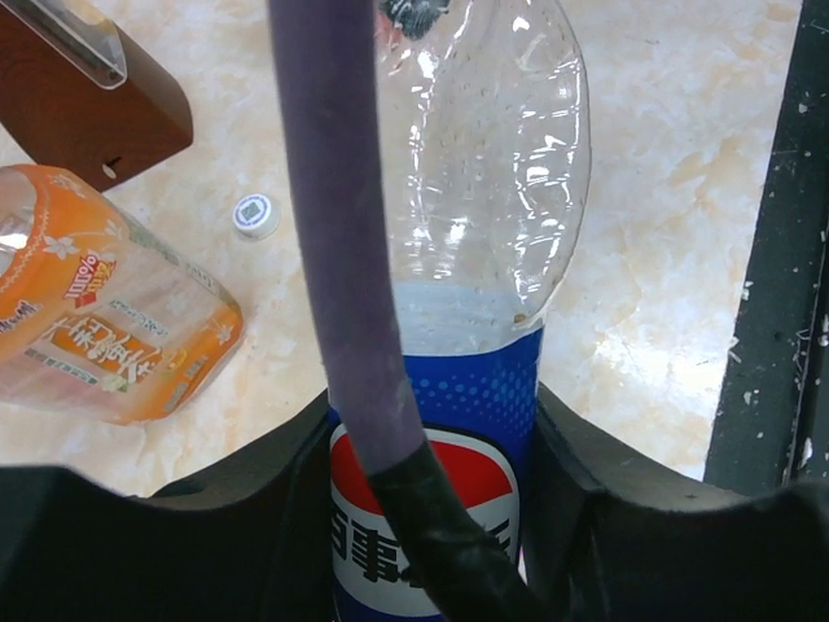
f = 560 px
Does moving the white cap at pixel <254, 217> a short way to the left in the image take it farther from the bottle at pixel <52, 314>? no
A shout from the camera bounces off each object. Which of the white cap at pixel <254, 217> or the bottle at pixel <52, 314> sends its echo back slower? the white cap
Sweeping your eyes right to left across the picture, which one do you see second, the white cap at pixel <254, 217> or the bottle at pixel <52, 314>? the bottle
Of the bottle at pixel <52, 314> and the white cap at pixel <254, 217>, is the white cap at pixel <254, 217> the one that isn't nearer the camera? yes
